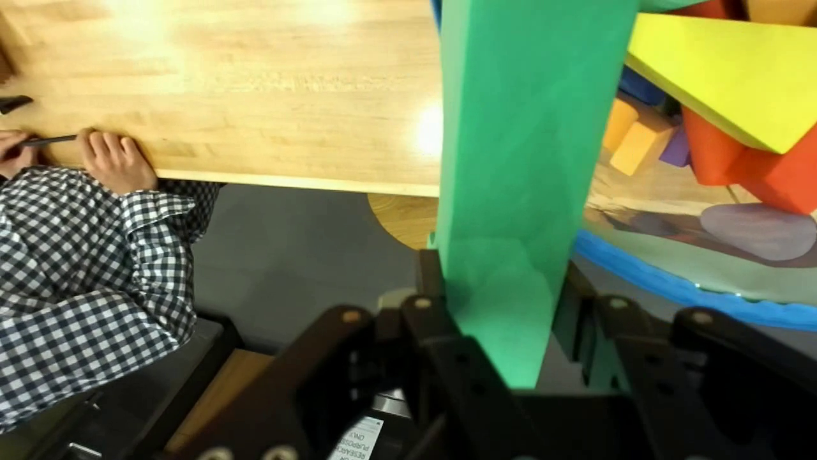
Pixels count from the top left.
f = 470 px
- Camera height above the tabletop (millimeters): 482
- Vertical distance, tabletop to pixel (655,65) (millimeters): 195
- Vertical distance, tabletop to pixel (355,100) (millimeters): 0
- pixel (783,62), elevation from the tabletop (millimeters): 185
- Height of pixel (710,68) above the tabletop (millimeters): 192
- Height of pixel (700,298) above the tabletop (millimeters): 288
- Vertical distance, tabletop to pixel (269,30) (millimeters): 0
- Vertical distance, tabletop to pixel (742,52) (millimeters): 187
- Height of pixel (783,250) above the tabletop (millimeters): 232
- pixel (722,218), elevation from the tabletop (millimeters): 206
